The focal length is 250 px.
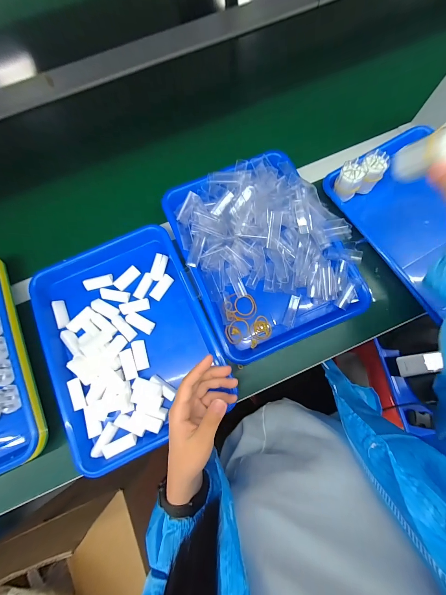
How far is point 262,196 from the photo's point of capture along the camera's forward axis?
0.430 meters

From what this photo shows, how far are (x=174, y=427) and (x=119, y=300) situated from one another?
231mm

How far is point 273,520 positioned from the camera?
9.15 inches

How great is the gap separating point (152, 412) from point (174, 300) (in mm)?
175

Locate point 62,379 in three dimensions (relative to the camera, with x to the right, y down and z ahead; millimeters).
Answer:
(-245, 124, 385)

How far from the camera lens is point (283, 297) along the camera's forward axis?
42.3 cm

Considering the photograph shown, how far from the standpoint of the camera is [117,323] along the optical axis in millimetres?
418

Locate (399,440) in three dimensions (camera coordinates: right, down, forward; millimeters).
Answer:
(206, 168, 298)

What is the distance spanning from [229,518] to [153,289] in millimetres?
321

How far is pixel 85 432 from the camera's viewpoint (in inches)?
14.68

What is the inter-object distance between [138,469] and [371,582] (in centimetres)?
58.8

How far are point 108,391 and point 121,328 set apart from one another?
97 millimetres

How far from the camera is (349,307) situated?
1.323 feet

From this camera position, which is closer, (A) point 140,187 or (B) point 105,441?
(B) point 105,441

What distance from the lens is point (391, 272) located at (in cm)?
42.4

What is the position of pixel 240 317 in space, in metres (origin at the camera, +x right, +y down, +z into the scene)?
(0.029, 0.033, 0.419)

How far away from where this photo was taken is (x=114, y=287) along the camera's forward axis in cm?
42.8

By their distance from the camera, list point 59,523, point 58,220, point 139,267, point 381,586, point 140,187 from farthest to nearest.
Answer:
point 140,187
point 58,220
point 59,523
point 139,267
point 381,586

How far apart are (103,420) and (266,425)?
10.18 inches

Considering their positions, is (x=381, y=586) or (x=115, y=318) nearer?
(x=381, y=586)

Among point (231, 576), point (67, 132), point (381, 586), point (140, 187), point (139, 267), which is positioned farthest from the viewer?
point (140, 187)

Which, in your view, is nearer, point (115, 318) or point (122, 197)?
point (115, 318)

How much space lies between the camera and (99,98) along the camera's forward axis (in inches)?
32.40
